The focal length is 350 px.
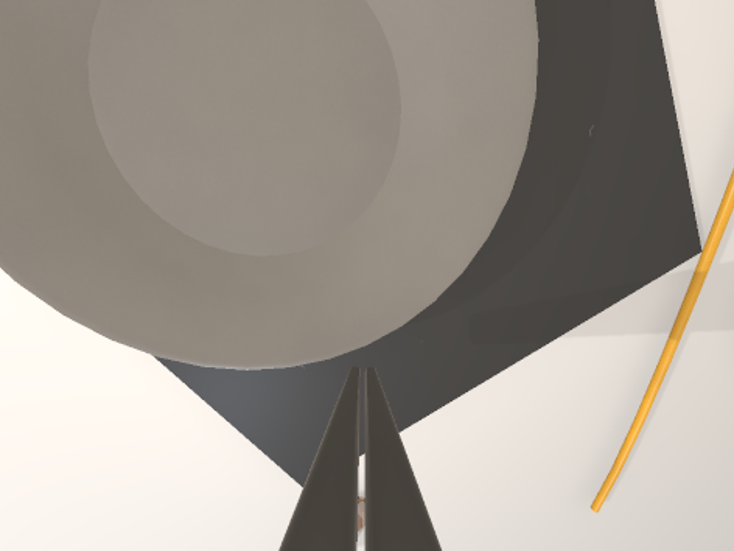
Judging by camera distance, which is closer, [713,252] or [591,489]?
[713,252]

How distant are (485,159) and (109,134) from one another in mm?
121

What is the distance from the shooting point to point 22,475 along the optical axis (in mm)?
158

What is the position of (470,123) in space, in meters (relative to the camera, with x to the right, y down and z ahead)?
(0.034, -0.050, 0.115)

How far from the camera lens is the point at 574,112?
0.13 metres

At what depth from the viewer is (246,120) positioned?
11.4 cm

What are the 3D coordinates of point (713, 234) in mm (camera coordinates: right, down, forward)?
(160, -19, 162)

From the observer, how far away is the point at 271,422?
0.542ft

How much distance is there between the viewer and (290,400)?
0.16m

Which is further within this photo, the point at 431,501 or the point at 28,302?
the point at 431,501

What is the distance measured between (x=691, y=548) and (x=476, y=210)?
36.4cm

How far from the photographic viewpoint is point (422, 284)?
0.418 ft

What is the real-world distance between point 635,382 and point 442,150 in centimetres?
18.1

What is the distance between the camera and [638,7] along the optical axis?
12.4 centimetres

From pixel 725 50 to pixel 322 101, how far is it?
0.524 feet

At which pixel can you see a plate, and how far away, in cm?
(243, 151), 11.7 cm

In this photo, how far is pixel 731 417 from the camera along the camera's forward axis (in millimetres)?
225

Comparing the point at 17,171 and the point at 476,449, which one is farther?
the point at 476,449
